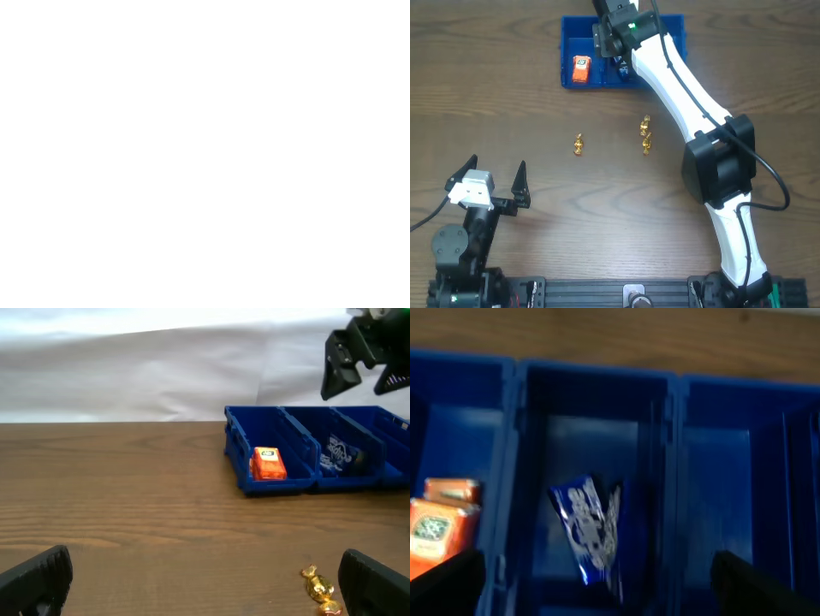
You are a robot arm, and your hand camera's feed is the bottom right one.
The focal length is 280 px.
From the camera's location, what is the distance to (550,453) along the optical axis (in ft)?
0.766

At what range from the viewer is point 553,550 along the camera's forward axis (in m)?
0.218

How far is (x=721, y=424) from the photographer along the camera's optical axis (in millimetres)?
248

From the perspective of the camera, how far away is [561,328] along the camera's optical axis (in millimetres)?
266

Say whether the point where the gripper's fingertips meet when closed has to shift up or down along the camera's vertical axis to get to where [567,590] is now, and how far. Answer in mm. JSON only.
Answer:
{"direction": "down", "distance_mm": 66}

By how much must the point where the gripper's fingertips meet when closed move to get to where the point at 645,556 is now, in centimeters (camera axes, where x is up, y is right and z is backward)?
(-3.1, 2.5, -8.7)

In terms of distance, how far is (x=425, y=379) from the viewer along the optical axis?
0.181 m

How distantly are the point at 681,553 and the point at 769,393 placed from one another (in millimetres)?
121

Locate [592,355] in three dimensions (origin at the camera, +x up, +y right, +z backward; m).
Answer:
(0.100, -0.022, -0.263)

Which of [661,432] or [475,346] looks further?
[475,346]

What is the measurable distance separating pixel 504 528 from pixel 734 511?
189 mm

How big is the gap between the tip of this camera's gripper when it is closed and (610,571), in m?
0.106

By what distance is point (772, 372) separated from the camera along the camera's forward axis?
0.277 m

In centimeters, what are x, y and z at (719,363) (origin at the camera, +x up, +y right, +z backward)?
(9.5, 10.1, -27.5)

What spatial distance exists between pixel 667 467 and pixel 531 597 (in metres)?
0.136

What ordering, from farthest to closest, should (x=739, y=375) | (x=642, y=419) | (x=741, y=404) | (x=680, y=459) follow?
(x=739, y=375) > (x=642, y=419) > (x=741, y=404) > (x=680, y=459)

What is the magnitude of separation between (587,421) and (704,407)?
9.6cm

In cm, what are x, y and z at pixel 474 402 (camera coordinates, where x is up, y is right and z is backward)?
(4.8, -11.3, -21.9)

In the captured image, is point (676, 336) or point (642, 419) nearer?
point (642, 419)

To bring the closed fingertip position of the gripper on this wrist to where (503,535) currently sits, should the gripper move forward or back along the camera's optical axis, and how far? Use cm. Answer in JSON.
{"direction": "forward", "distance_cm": 4.4}

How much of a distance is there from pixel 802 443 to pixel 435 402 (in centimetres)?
27.5

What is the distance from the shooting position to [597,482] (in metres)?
0.223

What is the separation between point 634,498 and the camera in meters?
0.197

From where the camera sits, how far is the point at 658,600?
152 millimetres

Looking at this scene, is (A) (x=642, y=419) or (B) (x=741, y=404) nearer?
(B) (x=741, y=404)

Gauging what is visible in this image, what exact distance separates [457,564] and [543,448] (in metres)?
0.159

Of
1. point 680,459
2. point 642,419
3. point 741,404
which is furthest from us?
point 642,419
